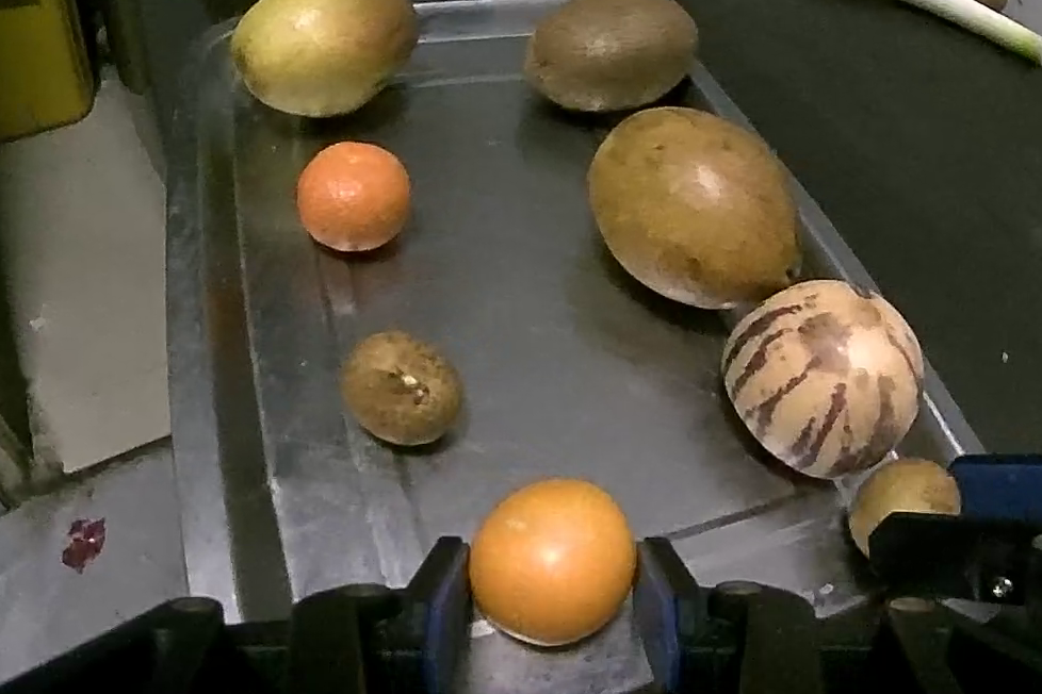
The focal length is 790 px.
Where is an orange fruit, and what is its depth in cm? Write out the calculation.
Position in the image: (353, 191)
Endpoints: (296, 196), (409, 196)
Size in pixels = 409 − 296 = 113 px
Actual size ≈ 3.4 cm
Distance = focal length × actual size / size in pixels = 790 × 3.4 / 113 = 23.8 cm
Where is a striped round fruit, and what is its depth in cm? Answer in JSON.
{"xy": [820, 368], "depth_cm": 18.3}
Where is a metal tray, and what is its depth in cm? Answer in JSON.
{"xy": [589, 378], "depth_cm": 22.2}
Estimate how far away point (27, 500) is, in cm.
92.4
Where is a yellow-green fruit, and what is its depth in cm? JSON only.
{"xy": [323, 42], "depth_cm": 24.1}
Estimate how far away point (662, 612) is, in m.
0.124
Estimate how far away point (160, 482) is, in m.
0.981
